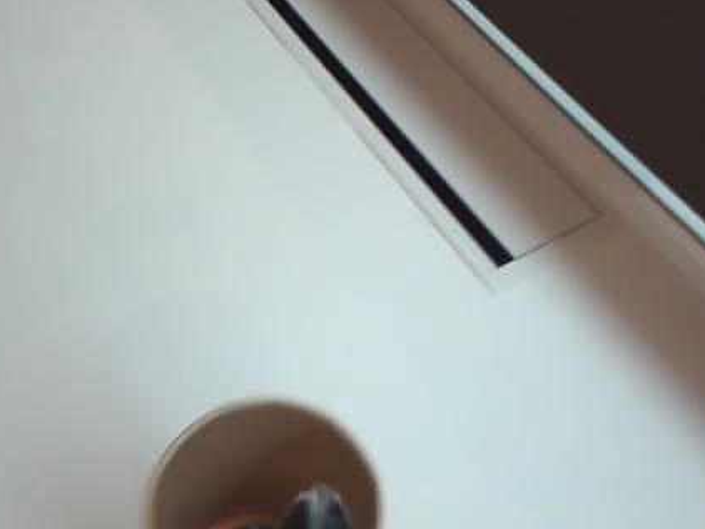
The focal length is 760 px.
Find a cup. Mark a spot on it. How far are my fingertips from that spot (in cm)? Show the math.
Where the fingertips would meet: pixel (317, 503), depth: about 9.6 cm
Cup: pixel (239, 464), depth: about 27.1 cm
Forward = object depth - fingertip depth = 27.1 - 9.6 = 17.5 cm
Right of the fingertips: about -4.4 cm
Down from the fingertips: about 5.4 cm
Total distance = sqrt(forward^2 + right^2 + down^2) = sqrt(17.5^2 + (-4.4)^2 + 5.4^2) = 18.8 cm
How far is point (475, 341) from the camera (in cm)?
39.9
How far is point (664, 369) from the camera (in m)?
0.41
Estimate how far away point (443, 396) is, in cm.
37.5
